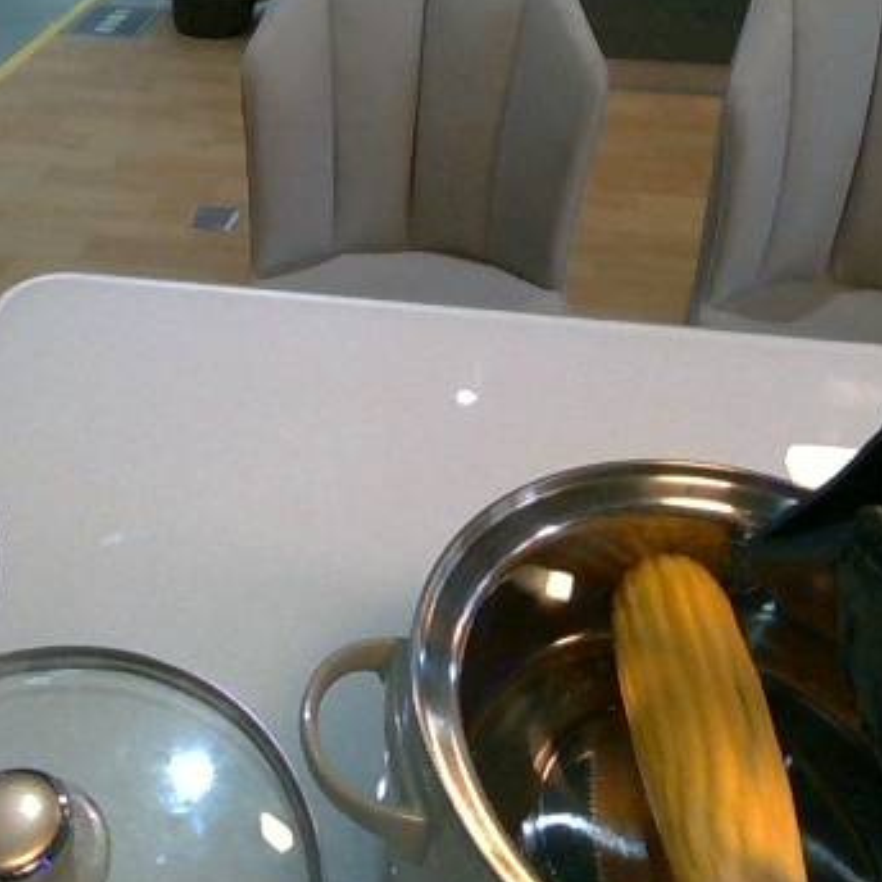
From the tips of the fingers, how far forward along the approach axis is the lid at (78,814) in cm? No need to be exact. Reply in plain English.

In the gripper's forward direction, the gap from the tips to the lid at (78,814) measures 18 cm.

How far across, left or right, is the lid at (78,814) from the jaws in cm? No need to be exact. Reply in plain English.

The TCP must translate sideways to align with the lid at (78,814), by 10 cm to the left.

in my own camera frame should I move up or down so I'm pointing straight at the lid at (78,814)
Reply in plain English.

In my own camera frame, to point at the lid at (78,814) I have to go down.

